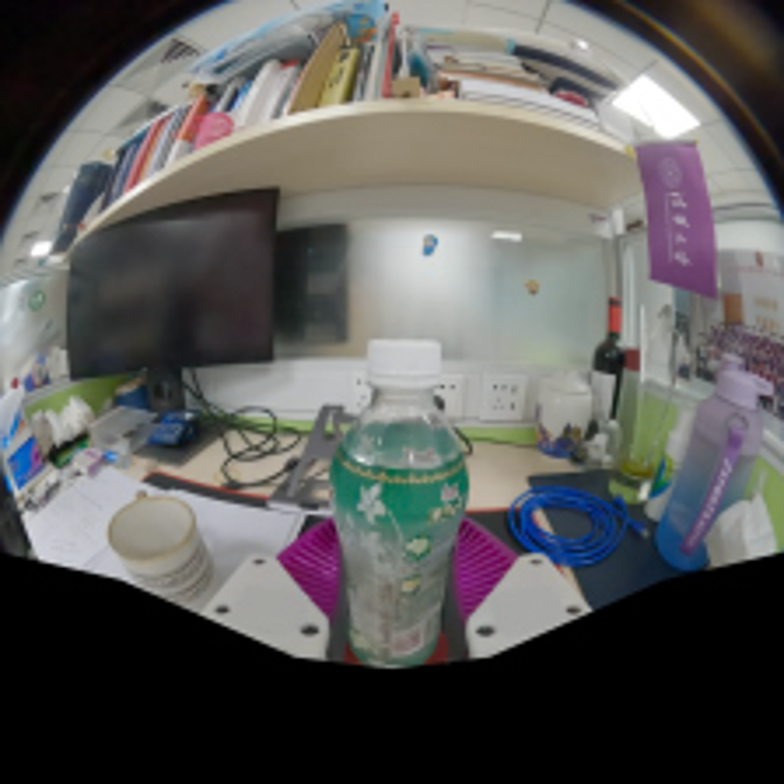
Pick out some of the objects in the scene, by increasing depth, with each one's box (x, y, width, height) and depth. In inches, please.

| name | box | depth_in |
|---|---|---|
| white paper | [84, 486, 220, 126] | 10.8 |
| blue cable coil | [508, 486, 140, 81] | 10.9 |
| white jar | [536, 371, 56, 87] | 16.3 |
| wine bottle | [592, 298, 31, 122] | 16.8 |
| black cable | [182, 368, 119, 122] | 22.5 |

